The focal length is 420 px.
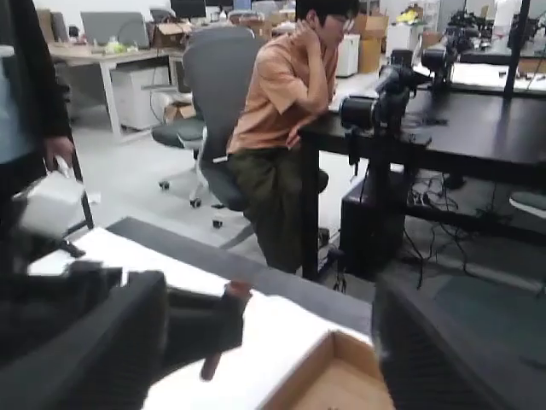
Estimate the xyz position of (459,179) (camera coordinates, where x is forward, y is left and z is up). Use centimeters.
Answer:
(247.9, -108.7, 3.6)

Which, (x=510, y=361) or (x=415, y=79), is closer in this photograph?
(x=510, y=361)

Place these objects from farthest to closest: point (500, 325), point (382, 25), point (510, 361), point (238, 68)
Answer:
point (382, 25) → point (238, 68) → point (500, 325) → point (510, 361)

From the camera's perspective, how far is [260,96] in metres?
1.64

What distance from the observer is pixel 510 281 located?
1696mm

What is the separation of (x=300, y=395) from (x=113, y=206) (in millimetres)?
2205

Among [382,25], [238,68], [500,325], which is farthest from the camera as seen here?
[382,25]

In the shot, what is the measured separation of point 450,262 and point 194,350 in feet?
5.89

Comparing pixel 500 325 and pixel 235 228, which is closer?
pixel 500 325

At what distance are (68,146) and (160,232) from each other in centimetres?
44.8

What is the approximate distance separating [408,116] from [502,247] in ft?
2.81

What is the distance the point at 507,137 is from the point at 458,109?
1.100ft

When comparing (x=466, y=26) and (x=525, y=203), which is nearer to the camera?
(x=525, y=203)

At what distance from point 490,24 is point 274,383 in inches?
106.76

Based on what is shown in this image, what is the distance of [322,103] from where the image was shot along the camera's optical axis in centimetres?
149.7

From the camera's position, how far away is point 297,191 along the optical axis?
5.170 feet

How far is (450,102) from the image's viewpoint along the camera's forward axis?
1.72 m

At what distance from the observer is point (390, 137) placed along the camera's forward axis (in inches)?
50.85

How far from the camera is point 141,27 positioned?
3.34 m

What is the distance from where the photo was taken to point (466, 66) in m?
2.24

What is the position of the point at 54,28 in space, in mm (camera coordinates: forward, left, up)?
(3814, 1990, 1419)

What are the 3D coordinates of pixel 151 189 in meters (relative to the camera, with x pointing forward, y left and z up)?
(2.657, 0.780, -0.020)

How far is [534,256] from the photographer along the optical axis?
1.84 metres
